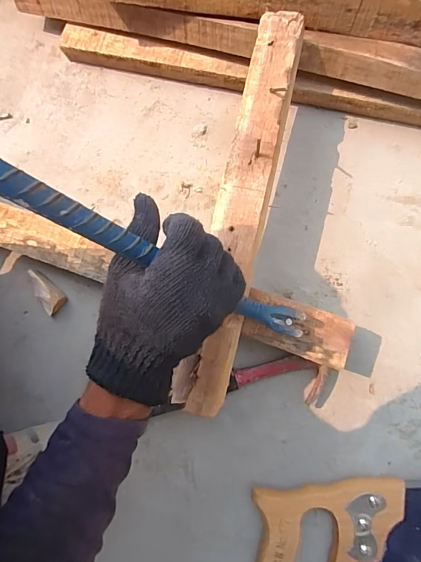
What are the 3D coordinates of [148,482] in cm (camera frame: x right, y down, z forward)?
(-7.3, 24.1, 48.6)

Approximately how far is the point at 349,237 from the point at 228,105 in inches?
10.67

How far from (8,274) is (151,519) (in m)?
0.37

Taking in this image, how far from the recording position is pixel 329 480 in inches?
17.45

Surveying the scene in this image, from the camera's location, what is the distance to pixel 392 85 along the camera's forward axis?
43.2 cm

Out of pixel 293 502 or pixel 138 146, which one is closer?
pixel 293 502

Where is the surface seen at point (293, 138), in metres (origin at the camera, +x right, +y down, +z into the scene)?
(0.125, -0.214, 0.512)

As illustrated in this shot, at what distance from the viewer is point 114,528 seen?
0.48 metres

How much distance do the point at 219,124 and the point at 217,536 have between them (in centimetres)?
53.7

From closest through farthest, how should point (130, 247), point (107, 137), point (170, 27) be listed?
point (130, 247), point (170, 27), point (107, 137)

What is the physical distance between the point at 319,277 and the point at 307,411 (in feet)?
0.55

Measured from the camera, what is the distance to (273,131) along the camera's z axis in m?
0.38

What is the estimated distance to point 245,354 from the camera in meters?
0.48

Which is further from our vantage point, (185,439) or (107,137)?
(107,137)

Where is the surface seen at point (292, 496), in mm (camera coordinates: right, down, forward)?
(95, 237, 434)

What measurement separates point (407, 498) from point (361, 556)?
0.08 m

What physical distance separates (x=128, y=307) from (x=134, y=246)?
0.143 feet

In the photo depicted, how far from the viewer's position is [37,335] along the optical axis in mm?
521

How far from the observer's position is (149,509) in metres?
0.48

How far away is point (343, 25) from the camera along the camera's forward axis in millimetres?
428

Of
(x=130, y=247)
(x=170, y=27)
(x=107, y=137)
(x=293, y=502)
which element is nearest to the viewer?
(x=130, y=247)

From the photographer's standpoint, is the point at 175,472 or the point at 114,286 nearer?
the point at 114,286

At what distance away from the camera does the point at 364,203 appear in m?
0.49
